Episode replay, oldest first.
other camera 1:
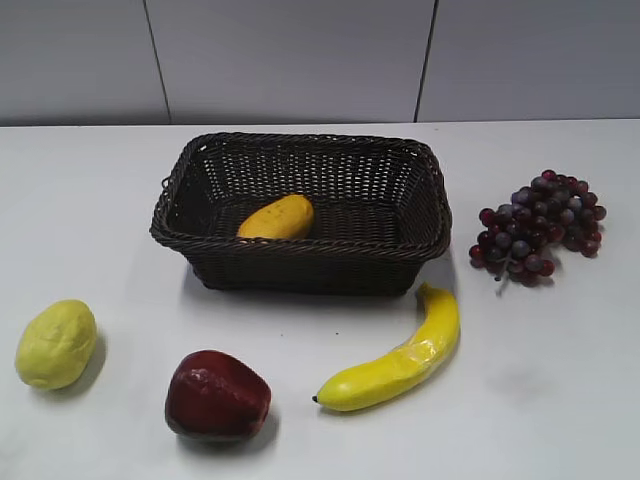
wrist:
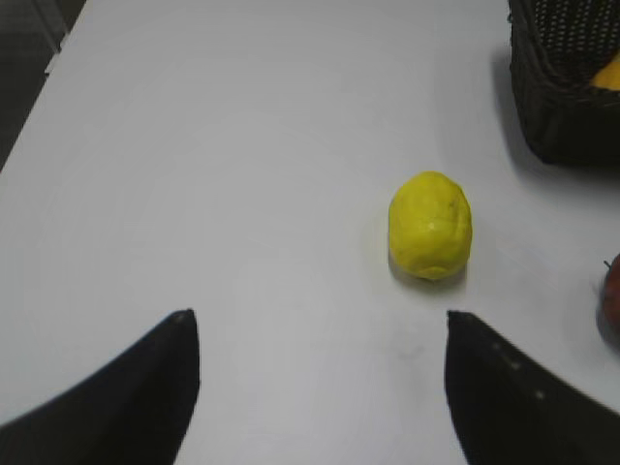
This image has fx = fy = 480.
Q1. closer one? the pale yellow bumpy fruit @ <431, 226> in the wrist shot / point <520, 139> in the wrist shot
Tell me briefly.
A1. Looks like the pale yellow bumpy fruit @ <431, 226> in the wrist shot.

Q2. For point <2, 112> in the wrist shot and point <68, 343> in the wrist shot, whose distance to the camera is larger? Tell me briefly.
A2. Point <2, 112> in the wrist shot, I'd say.

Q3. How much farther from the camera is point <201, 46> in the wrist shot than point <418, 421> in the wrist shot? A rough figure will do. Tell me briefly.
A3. Around 27 cm deeper.

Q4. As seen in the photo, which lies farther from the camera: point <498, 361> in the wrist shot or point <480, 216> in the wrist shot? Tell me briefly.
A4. Point <480, 216> in the wrist shot is more distant.

